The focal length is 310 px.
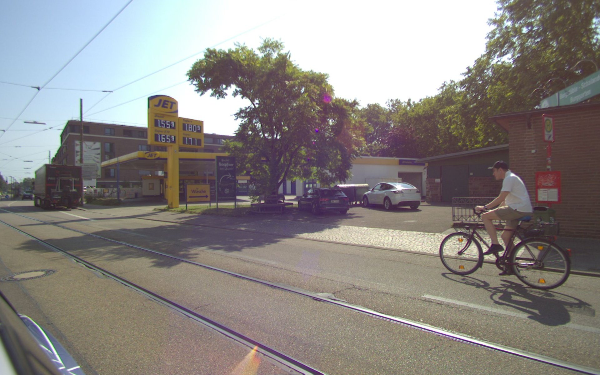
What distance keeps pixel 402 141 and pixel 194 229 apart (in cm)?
3575

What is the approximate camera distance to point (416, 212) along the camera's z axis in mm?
16296

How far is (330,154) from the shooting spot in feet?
47.6

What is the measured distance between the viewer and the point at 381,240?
30.1 ft

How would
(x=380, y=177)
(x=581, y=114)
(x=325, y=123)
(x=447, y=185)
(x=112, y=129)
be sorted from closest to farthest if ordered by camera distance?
1. (x=581, y=114)
2. (x=325, y=123)
3. (x=447, y=185)
4. (x=380, y=177)
5. (x=112, y=129)

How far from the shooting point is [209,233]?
11047 millimetres

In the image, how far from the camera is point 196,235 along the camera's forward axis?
10545 millimetres

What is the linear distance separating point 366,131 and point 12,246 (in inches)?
676

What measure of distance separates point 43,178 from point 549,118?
114 feet

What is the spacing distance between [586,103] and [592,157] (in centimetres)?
134

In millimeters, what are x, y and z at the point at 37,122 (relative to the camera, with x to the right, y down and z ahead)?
(-25385, -6083, 30636)

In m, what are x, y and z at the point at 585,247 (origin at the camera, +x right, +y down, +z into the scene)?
(3.89, 0.79, 4.19)

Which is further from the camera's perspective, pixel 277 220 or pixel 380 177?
pixel 380 177

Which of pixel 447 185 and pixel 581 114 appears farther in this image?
pixel 447 185

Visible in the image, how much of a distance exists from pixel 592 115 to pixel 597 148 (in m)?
0.83

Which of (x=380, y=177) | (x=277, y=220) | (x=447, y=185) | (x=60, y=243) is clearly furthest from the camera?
(x=380, y=177)

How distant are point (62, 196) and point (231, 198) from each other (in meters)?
17.6

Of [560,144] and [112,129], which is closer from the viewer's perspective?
[560,144]

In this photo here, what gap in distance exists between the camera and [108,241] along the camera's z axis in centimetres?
952

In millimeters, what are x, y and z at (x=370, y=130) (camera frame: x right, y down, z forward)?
(4709, -3448, 19597)

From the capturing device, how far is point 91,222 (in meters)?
16.2

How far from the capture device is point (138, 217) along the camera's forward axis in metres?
19.4

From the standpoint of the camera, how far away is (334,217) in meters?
15.6
